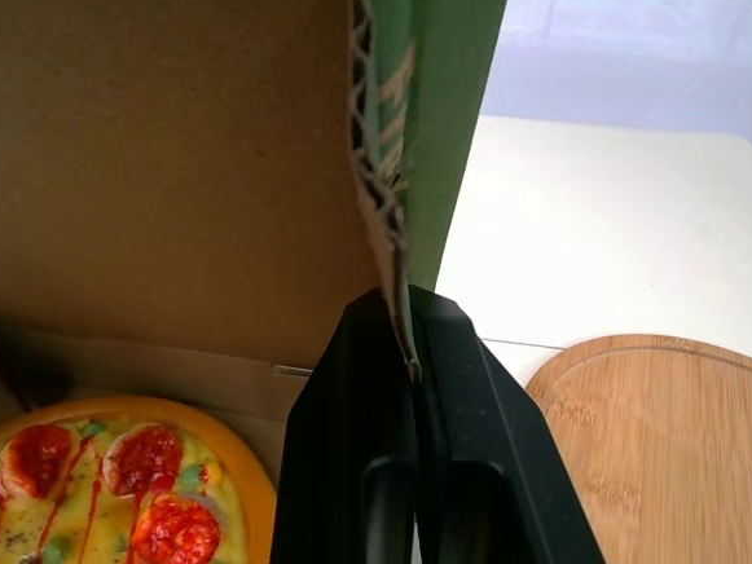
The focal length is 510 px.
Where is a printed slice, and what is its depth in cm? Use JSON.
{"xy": [176, 532], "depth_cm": 19.2}
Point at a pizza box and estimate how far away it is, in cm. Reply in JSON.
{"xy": [118, 162], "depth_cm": 10.4}
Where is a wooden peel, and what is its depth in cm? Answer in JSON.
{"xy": [656, 418], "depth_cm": 26.9}
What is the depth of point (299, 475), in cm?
6.0
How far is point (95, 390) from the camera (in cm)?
26.5
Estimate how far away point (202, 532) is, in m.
0.193
